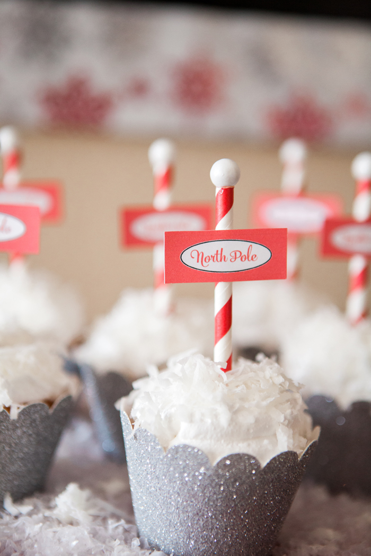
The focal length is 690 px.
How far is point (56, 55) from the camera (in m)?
0.451
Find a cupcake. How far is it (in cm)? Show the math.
Location: (136, 352)
Edge pixels: (91, 413), (178, 300)
Apparent size = √((178 − 91)² + (413 − 300)²) = 143 px
Actual size ≈ 6.6 cm
Depth = focal length × actual size ÷ apparent size = 690 × 6.6 ÷ 143 = 31.8 cm
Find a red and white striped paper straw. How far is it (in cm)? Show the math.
Location: (223, 222)
Edge pixels: (225, 158), (225, 370)
Apparent size = 370 − 158 = 212 px
Actual size ≈ 7.6 cm
Depth = focal length × actual size ÷ apparent size = 690 × 7.6 ÷ 212 = 24.7 cm
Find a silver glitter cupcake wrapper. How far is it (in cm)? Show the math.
Location: (106, 408)
Edge pixels: (88, 365), (118, 463)
Apparent size = √((118 − 88)² + (463 − 365)²) = 102 px
Actual size ≈ 4.5 cm
Depth = focal length × actual size ÷ apparent size = 690 × 4.5 ÷ 102 = 30.4 cm
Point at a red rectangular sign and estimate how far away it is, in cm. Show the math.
Location: (224, 256)
Edge pixels: (165, 258), (285, 253)
Apparent size = √((285 − 165)² + (258 − 253)²) = 120 px
Actual size ≈ 4.3 cm
Depth = focal length × actual size ÷ apparent size = 690 × 4.3 ÷ 120 = 24.7 cm
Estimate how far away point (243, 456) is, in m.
0.219
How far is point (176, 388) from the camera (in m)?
0.233
